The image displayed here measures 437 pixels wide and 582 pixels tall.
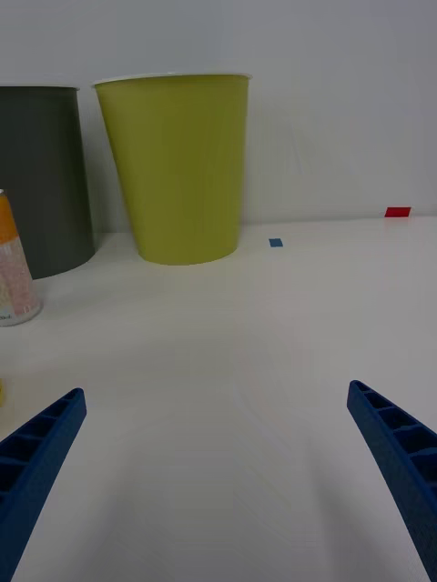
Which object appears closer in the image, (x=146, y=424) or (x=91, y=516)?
(x=91, y=516)

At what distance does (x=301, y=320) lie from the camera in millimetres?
359

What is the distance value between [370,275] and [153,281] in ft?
0.896

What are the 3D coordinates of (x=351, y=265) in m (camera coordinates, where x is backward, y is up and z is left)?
(-0.475, 0.036, -0.179)

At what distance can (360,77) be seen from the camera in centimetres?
55.9

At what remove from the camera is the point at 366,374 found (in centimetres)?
28.5

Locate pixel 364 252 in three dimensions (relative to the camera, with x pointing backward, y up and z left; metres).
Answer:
(-0.512, 0.057, -0.212)

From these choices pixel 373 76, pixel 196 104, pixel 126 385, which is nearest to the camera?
pixel 126 385

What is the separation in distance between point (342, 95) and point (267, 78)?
0.414ft

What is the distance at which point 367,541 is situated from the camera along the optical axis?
176mm

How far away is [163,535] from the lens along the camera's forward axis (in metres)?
0.183

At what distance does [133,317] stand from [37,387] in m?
0.120

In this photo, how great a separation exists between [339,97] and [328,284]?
34.2 cm

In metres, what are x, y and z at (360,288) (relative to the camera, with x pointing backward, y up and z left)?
(-0.413, 0.003, -0.167)

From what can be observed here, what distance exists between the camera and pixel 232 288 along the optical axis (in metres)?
0.429

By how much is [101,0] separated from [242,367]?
1.824 ft

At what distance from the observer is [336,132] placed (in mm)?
596

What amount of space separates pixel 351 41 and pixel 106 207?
477mm

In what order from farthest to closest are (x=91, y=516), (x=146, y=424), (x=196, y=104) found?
(x=196, y=104) > (x=146, y=424) > (x=91, y=516)

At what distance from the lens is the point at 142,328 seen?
359mm

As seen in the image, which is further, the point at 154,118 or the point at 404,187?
the point at 404,187

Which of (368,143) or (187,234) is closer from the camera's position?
(187,234)

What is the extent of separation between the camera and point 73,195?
48.2cm
